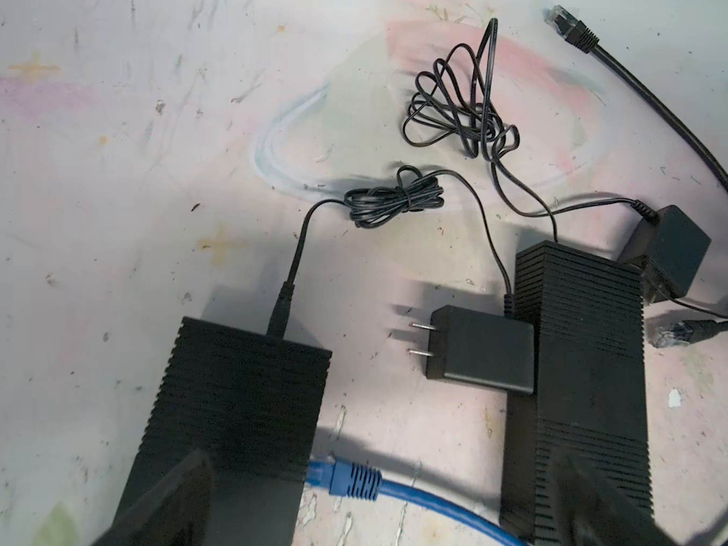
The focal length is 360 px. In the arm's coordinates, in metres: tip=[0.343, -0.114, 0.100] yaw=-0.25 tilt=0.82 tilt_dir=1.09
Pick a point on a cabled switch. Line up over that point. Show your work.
Cabled switch: at (239, 407)
Going straight down, the gripper lands at: (328, 429)
Offset right in the image ≈ -0.041 m
Offset up in the image ≈ 0.011 m
Image right, in the arm's axes = (cos(yaw), sin(yaw)) = (cos(-0.25), sin(-0.25)) = (0.969, -0.247)
Image up, in the arm's axes = (-sin(yaw), cos(yaw)) = (0.247, 0.969)
Move = offset right · image right + offset up · image up = -0.041 · (0.969, -0.247) + 0.011 · (0.247, 0.969) = (-0.037, 0.021) m
Goal = tip + move = (0.343, -0.114) + (-0.037, 0.021) = (0.306, -0.093) m
Distance to move = √((-0.037)² + 0.021²) = 0.043 m
Lined up before moving (within 0.02 m)? 0.043 ≥ 0.02, so no
